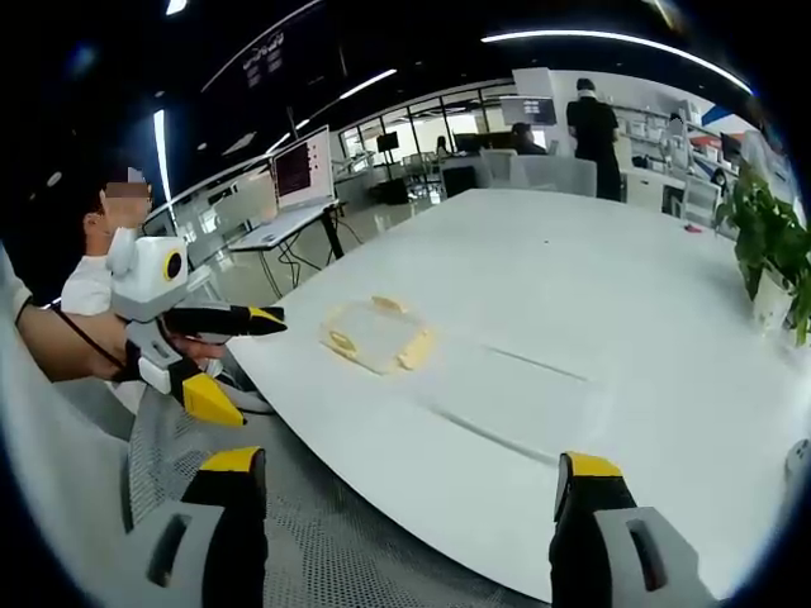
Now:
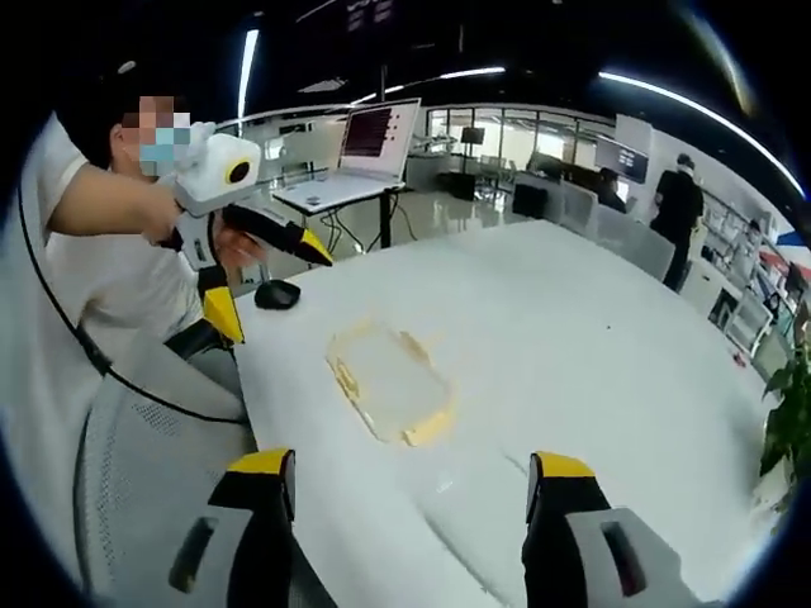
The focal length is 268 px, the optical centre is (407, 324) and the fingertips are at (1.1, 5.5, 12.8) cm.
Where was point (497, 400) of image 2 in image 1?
[466, 317]
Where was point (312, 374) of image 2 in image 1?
[312, 356]
